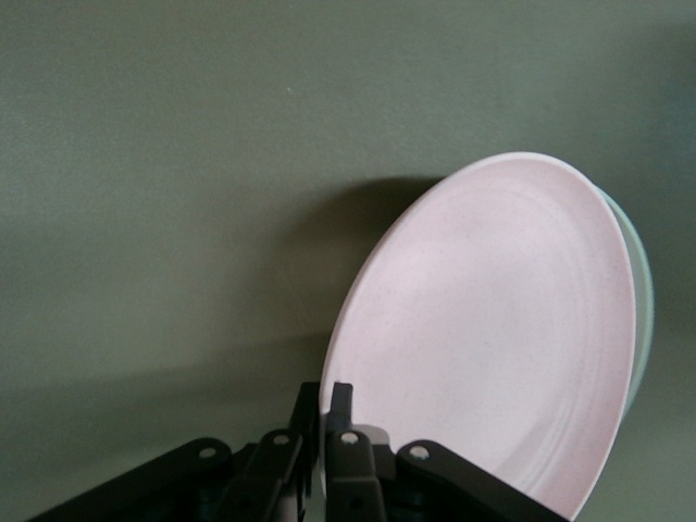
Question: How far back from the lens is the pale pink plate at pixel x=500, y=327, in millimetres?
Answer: It's roughly 214 millimetres from the lens.

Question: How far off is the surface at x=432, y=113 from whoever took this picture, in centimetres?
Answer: 20.4 centimetres, roughly.

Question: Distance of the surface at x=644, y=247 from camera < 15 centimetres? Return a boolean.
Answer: false

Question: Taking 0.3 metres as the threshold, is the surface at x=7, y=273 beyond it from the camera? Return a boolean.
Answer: false

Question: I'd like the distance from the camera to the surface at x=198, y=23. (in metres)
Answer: Roughly 0.166 metres from the viewpoint.

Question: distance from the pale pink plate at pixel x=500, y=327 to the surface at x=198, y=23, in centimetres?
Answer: approx 19.4 centimetres

